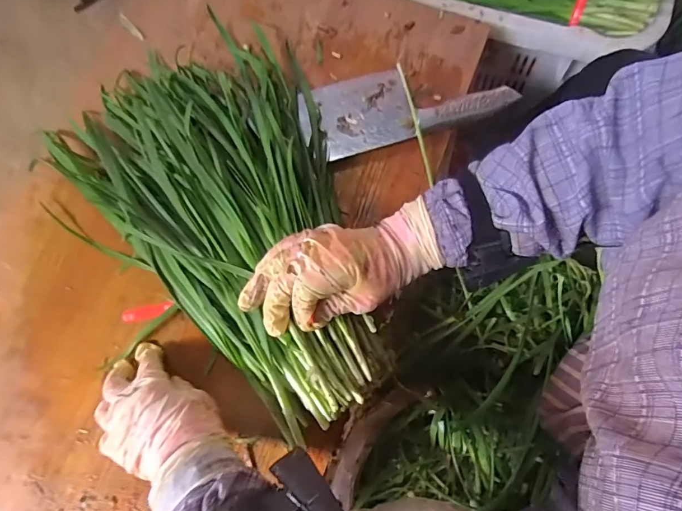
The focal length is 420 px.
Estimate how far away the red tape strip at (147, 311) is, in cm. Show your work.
Opposite edges: (121, 318), (174, 306)
True size ≈ 5.6 cm
Apparent size = √((174 - 121)² + (318 - 306)²) = 54 px
Depth = focal length · true size / apparent size = 420 · 5.6 / 54 = 43.6 cm
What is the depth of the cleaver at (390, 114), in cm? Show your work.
Opposite edges: (325, 145), (518, 92)
True size ≈ 22.2 cm
Apparent size = √((518 - 325)² + (145 - 92)²) = 200 px
Depth = focal length · true size / apparent size = 420 · 22.2 / 200 = 46.6 cm
